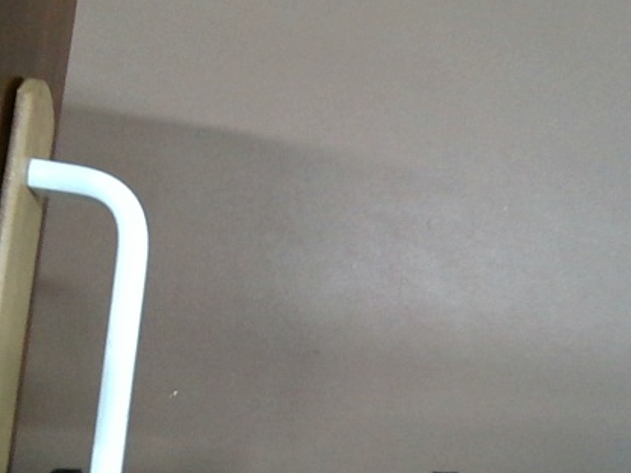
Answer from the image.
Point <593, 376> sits 33.6 centimeters from the camera.
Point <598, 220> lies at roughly 35.1 centimeters from the camera.
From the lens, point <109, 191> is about 14.0 centimeters away.
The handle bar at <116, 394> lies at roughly 13.2 centimeters from the camera.
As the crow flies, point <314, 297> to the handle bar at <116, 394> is 18.3 centimeters.
